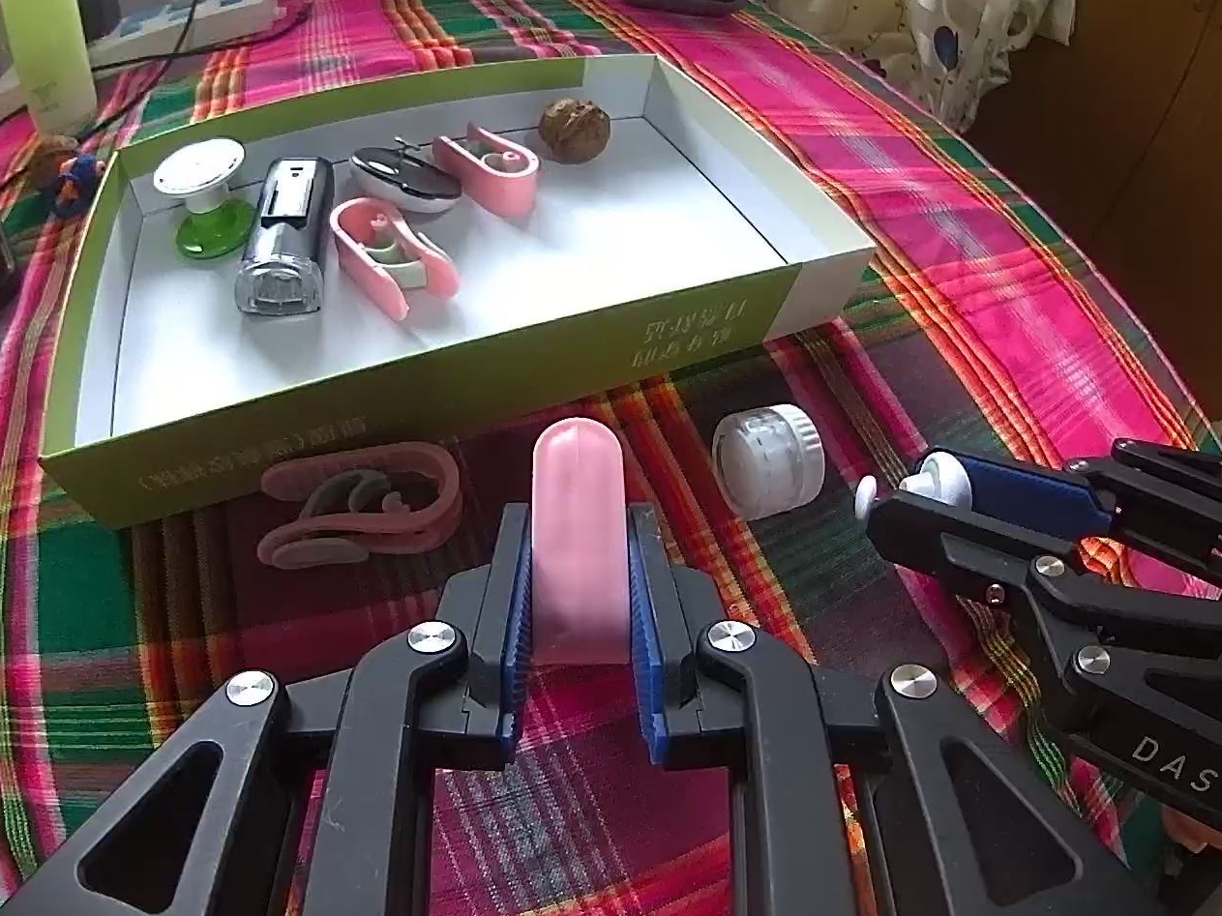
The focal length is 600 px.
Ranking the objects by how close they appear to the image's bottom edge, closest first, does the walnut rank above the pink clip?
=> No.
Could the gripper sweep through the whole left half of the photo and hit the pink clip?
=> Yes.
If sunlight bounced off a mirror at the power strip and landed on the walnut, which way in the frame would the reflected light travel, right or left?
=> Right.
Rebuilding this photo as paper cutout layers, should the walnut be placed in front of the pink clip?
=> No.
If the true camera distance of the power strip were mistakenly recorded as the distance of the pink clip, would the recorded value for the pink clip be too low or too high?
=> Too high.
Using only one horizontal arrow key, which one, right or left, walks a crosshair from the pink clip onto the walnut?
=> Right.
